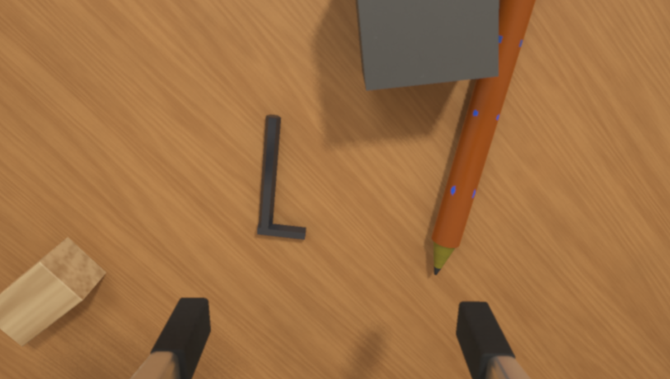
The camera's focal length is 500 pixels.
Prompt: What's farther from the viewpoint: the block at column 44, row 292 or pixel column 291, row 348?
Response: pixel column 291, row 348

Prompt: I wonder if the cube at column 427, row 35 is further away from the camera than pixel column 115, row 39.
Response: no

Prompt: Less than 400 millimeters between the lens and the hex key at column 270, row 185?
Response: yes

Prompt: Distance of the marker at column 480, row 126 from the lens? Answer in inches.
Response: 8.2

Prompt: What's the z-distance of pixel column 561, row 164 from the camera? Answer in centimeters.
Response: 22.8

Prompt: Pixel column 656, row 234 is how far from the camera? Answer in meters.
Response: 0.240

